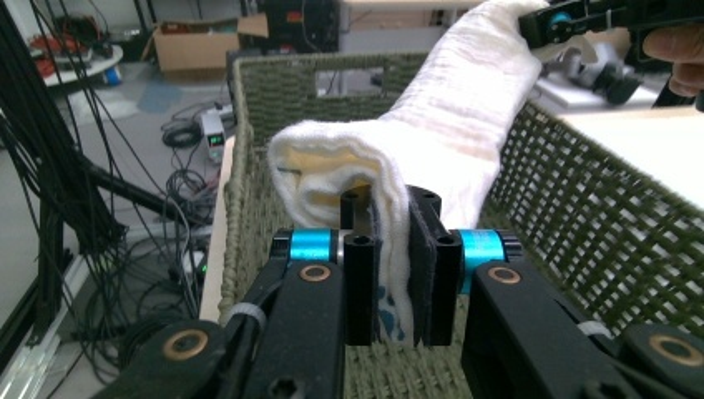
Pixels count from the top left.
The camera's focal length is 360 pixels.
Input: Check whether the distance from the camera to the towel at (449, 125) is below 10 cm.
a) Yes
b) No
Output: b
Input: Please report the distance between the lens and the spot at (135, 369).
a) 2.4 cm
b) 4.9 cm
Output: b
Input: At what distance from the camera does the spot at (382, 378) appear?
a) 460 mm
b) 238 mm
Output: b
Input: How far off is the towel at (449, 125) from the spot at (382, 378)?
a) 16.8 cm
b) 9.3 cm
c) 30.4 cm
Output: a
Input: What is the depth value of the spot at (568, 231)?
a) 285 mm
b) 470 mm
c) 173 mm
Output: a
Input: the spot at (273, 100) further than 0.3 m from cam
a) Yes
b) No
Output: a
